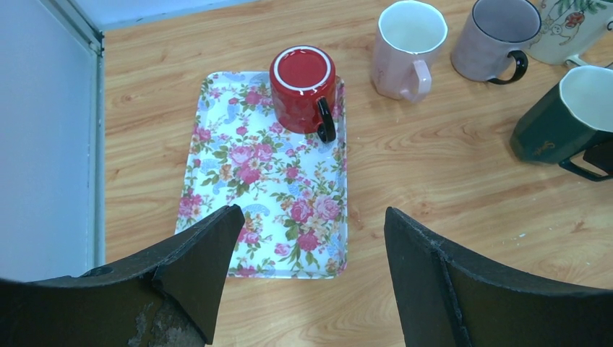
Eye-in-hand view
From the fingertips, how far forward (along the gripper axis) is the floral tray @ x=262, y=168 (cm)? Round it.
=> Around 20cm to go.
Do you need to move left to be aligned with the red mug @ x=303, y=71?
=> Yes.
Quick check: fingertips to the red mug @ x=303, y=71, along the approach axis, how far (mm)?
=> Roughly 258mm ahead of the tips.
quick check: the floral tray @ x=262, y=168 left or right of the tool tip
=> Left, that's it.
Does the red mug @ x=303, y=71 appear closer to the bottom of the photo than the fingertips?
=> No.
